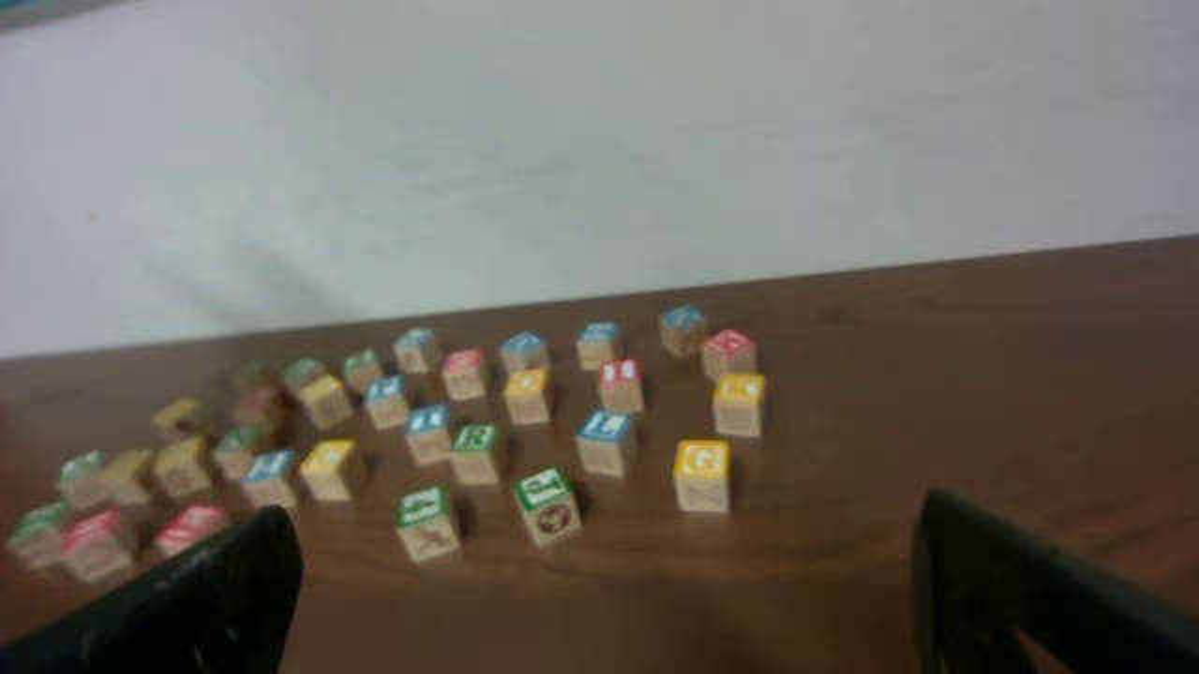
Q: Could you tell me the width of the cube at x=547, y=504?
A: Roughly 31 mm.
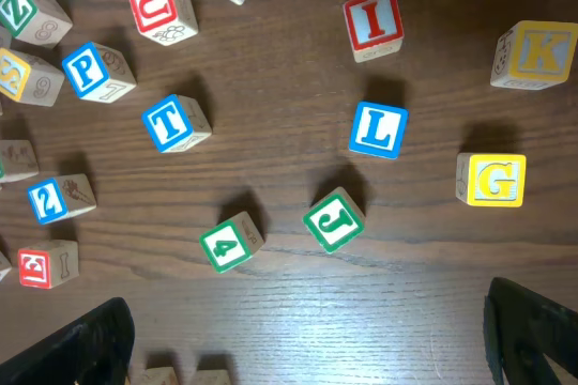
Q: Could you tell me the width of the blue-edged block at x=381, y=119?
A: Roughly 30 mm.
